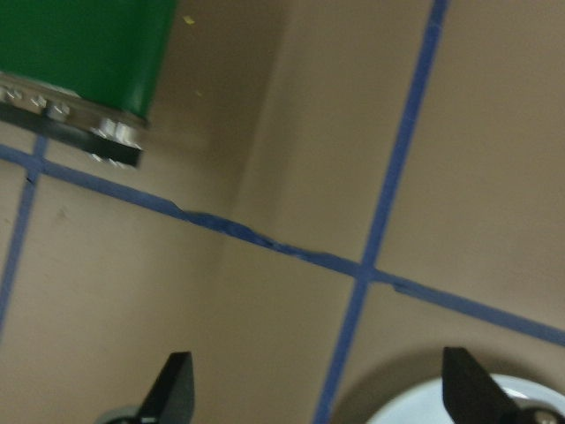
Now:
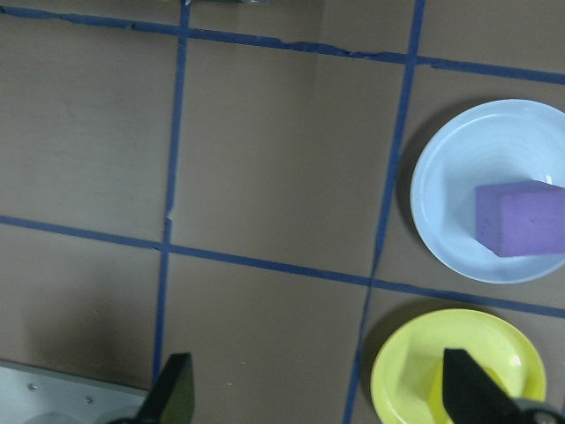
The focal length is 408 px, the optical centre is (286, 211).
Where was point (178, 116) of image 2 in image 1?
[8, 282]
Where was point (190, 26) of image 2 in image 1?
[46, 157]
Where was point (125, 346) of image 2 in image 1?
out of view
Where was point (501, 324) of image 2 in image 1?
out of view
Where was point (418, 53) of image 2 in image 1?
[377, 265]
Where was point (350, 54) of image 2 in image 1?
[275, 246]
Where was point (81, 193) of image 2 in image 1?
out of view
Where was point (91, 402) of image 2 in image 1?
out of view
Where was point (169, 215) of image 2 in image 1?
out of view
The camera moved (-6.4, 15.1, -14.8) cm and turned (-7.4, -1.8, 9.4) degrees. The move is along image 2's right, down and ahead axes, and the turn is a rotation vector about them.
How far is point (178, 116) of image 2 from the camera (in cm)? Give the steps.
In image 1: (8, 282)
Lens distortion: small
Without the rotation = (8, 282) rotated by (7.4, 1.8, -9.4) degrees = (42, 269)
Shift in y = 269 − 116 = 153 px
Pixels from centre = 269 − 211 = 58 px
Depth = (focal length × move down − pixels from centre × move ahead) / shift = (408 × 15.1 − 58 × (-14.8)) / 153 = (6160.8 − (-858.4)) / 153 = 7019.2 / 153 = 45.9 cm
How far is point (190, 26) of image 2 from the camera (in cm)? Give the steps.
In image 1: (46, 157)
Lens distortion: small
Without the rotation = (46, 157) rotated by (7.4, 1.8, -9.4) degrees = (49, 143)
Shift in x = 49 − 190 = -141 px
Pixels from centre = 49 − 286 = -237 px
Depth = (focal length × move right − pixels from centre × move ahead) / shift = (408 × (-6.4) − (-237) × (-14.8)) / (-141) = (-2611.2 − 3507.6) / (-141) = -6118.8 / (-141) = 43.4 cm
